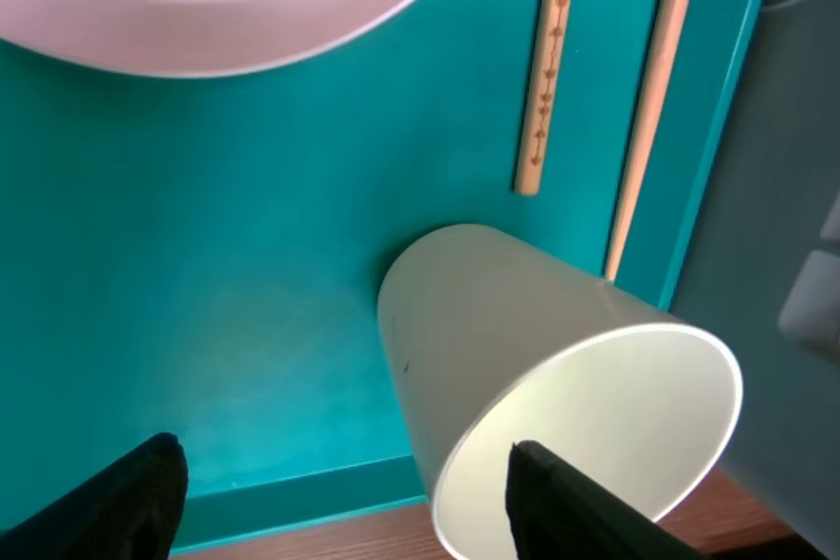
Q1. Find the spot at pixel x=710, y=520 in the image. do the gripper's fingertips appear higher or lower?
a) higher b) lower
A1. a

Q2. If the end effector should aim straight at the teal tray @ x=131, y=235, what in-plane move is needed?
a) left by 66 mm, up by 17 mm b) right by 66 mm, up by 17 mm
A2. a

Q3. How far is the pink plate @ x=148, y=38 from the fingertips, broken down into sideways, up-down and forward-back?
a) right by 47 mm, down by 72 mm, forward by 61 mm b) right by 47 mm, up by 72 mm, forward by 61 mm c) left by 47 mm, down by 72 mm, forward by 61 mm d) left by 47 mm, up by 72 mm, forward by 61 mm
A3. d

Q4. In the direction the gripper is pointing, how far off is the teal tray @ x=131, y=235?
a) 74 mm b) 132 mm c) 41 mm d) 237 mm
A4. a

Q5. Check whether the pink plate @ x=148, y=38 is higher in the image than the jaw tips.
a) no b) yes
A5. b

